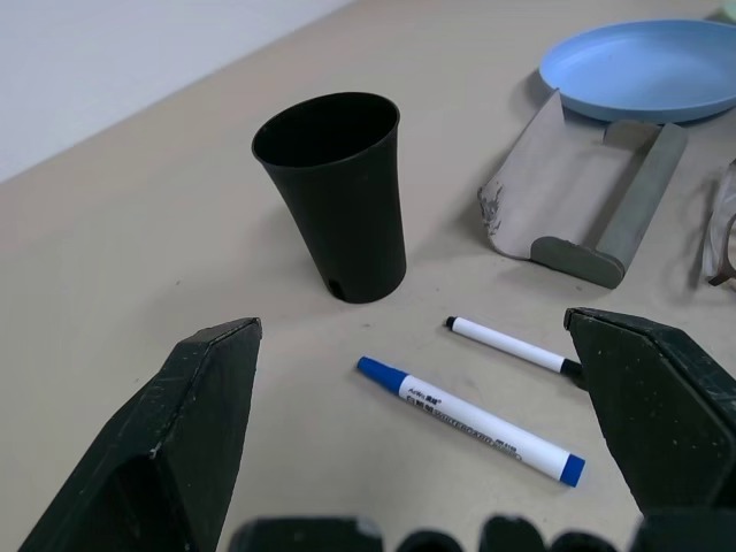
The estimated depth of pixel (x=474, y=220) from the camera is 12.8 inches.
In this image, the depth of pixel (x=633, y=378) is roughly 3.1 inches.
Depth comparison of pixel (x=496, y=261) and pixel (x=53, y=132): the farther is pixel (x=53, y=132).
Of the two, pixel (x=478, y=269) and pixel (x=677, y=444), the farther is pixel (x=478, y=269).
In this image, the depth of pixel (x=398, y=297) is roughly 11.3 inches.
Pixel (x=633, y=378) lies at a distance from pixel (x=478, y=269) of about 8.4 inches.
